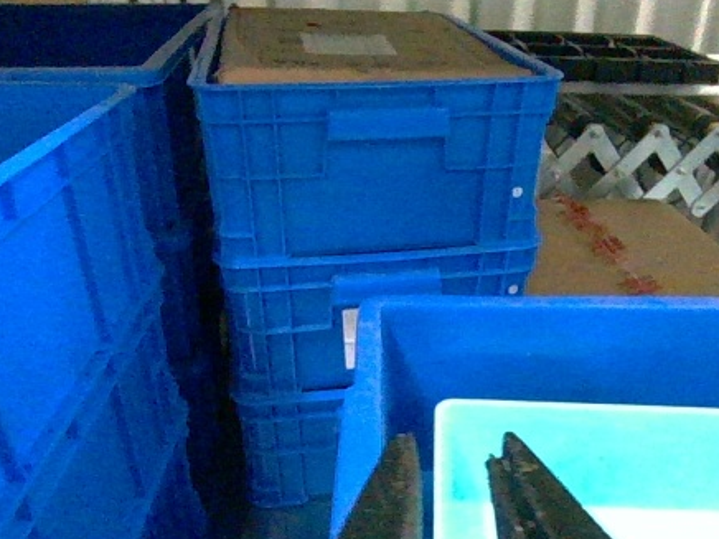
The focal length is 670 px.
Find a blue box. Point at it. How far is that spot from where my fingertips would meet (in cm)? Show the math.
Where the fingertips would meet: at (450, 466), depth ≈ 10.0 cm
Blue box: at (361, 167), depth ≈ 58.3 cm
Ahead = object depth - fingertip depth = 58.3 - 10.0 = 48.3 cm
Right of the fingertips ≈ -3.5 cm
Down from the fingertips ≈ -15.2 cm
Straight-line distance = √(ahead² + right² + down²) = √(48.3² + (-3.5)² + (-15.2)²) = 50.8 cm
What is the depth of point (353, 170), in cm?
58.3
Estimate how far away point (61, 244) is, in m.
0.413
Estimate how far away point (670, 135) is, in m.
1.121
